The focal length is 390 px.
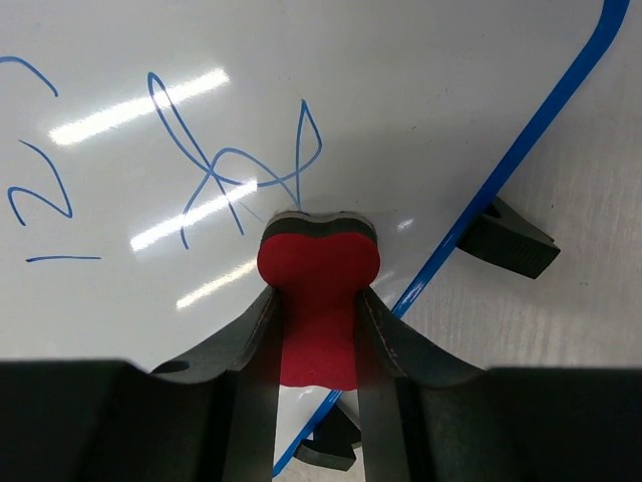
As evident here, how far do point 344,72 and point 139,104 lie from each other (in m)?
0.061

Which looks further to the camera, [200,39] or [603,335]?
[603,335]

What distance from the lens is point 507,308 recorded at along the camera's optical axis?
162mm

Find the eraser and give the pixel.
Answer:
[319, 291]

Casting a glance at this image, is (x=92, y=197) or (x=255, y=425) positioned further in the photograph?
(x=92, y=197)

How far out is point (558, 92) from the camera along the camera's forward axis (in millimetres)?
114

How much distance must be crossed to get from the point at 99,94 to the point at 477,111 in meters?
0.112

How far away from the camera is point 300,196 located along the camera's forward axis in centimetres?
13.1

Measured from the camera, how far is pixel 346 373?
0.151m

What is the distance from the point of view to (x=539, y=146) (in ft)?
0.429

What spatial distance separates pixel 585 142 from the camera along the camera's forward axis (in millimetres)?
129

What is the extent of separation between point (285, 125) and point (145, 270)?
8.1 centimetres

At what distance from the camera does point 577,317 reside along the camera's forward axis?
0.485 ft

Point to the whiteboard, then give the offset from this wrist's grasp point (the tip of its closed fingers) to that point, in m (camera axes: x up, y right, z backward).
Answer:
(302, 70), offset (0.067, -0.004, 0.040)

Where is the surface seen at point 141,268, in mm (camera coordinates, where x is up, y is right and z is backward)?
(-9, -70, -151)

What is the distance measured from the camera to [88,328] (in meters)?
0.172

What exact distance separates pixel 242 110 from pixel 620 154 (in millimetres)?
123

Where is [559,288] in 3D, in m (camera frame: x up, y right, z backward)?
(-0.016, 0.091, -0.149)

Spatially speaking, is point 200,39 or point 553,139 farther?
point 553,139

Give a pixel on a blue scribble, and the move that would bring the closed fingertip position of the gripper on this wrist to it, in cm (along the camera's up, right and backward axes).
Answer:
[236,171], offset (4.2, -2.6, 2.3)
